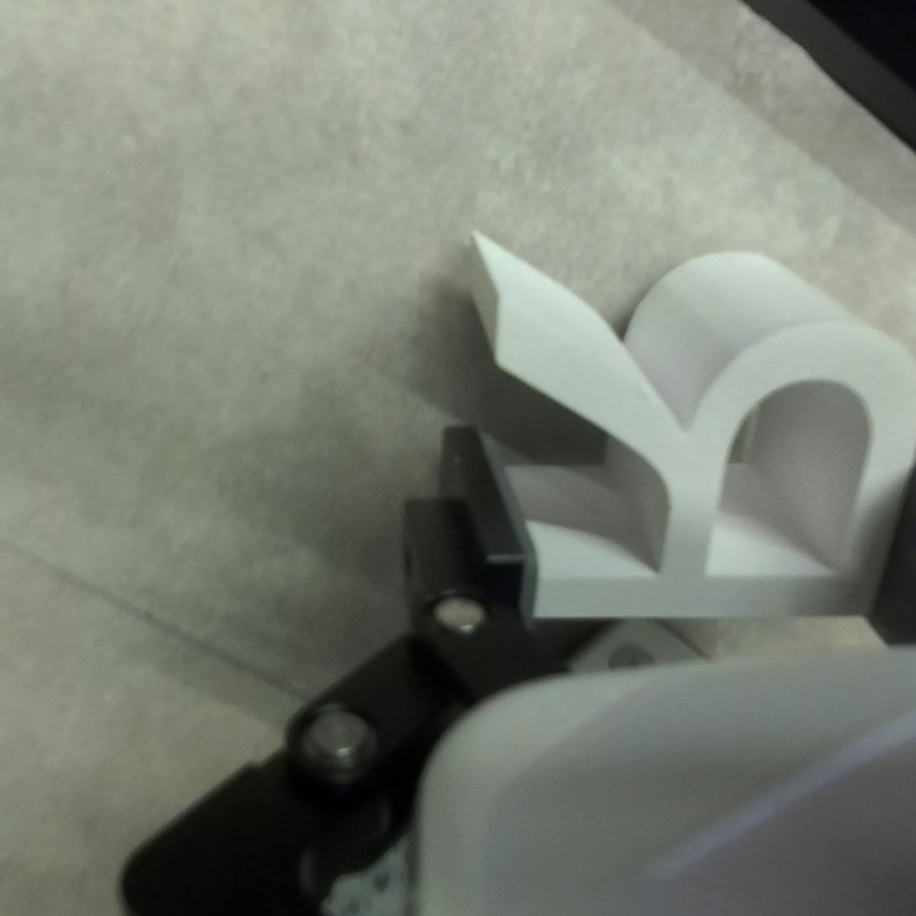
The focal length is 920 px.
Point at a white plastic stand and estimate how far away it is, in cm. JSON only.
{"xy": [752, 395], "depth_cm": 13.3}
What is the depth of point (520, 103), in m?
0.157
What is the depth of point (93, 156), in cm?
16.4
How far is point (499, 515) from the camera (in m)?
0.126
